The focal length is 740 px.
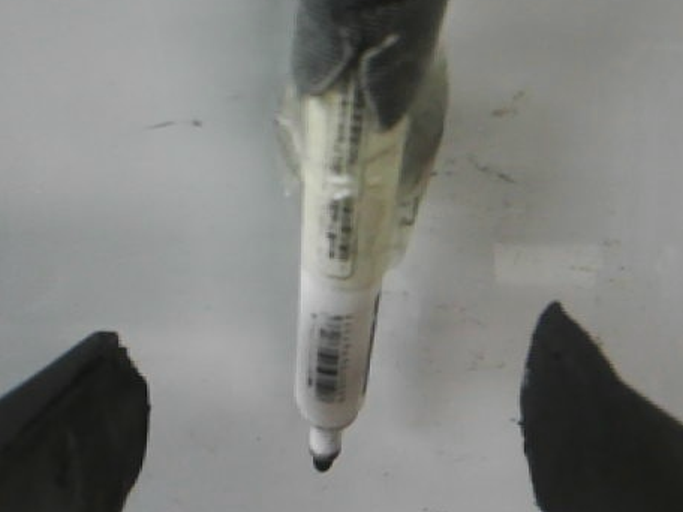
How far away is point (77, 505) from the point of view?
0.094 m

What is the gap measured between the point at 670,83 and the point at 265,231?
79 millimetres

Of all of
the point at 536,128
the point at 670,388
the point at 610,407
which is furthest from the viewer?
the point at 670,388

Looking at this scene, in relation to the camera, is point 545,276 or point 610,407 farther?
point 545,276

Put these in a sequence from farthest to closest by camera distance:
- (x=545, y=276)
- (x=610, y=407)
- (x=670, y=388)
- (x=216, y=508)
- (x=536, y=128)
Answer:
(x=216, y=508)
(x=670, y=388)
(x=545, y=276)
(x=536, y=128)
(x=610, y=407)

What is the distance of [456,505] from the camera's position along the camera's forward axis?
0.203m

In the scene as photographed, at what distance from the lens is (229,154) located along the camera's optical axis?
13.6 cm

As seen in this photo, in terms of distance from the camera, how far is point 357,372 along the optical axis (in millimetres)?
139

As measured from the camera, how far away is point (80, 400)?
93 mm

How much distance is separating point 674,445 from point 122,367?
2.84 inches

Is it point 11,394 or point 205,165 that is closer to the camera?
point 11,394

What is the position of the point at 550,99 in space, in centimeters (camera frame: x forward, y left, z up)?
(13.1, -3.7, 2.8)

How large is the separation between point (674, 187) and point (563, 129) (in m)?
0.027

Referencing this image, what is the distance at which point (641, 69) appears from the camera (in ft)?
0.420

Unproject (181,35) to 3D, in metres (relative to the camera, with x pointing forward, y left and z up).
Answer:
(0.122, 0.027, 0.037)

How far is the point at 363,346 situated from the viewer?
0.135 meters

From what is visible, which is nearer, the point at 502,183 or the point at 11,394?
the point at 11,394

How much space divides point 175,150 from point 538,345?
0.072 m

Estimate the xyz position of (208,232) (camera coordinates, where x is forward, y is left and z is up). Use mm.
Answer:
(146, 26, 5)

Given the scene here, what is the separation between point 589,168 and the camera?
0.140 meters

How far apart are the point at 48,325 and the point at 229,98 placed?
68 mm

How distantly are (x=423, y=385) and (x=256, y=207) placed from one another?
6.2 centimetres

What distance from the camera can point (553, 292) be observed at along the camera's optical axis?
6.22 inches
